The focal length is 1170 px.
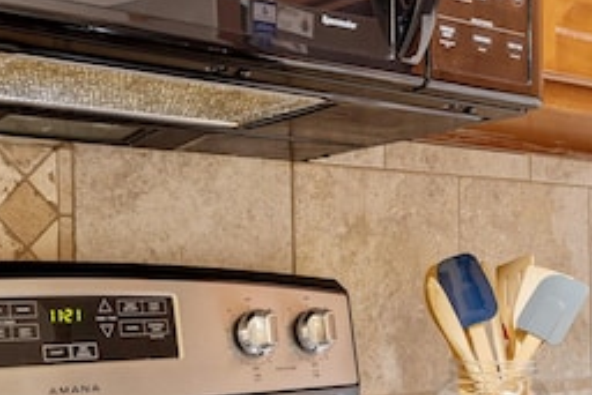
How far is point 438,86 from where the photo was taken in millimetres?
1077

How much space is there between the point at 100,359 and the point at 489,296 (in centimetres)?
45

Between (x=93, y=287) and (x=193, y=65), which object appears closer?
(x=193, y=65)

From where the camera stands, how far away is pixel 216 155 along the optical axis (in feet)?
4.31

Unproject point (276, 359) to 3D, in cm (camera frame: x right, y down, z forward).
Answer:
(-2, 17, 121)

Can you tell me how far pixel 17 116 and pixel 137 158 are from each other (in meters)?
0.20

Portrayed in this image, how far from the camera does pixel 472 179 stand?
159cm

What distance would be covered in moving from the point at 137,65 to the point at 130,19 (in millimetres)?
62

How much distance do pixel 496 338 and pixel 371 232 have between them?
0.24 meters

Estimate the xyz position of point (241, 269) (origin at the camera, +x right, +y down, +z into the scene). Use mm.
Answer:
(-61, 80, 1305)

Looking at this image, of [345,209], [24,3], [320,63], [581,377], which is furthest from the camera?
[581,377]

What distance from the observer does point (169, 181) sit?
1.27 m

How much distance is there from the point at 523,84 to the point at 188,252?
402mm

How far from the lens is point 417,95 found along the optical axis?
1.08m

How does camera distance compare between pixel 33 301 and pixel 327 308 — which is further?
pixel 327 308

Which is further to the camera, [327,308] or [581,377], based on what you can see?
[581,377]

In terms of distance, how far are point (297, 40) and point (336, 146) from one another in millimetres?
382

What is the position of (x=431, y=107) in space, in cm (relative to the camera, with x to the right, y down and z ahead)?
(13, -9, 113)

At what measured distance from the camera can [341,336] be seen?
4.18 ft

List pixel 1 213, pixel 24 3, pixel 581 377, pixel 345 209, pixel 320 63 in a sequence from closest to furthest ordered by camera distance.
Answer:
pixel 24 3 < pixel 320 63 < pixel 1 213 < pixel 345 209 < pixel 581 377

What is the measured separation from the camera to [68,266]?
1.10m

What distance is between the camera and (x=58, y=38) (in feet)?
2.73

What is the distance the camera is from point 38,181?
1175 mm
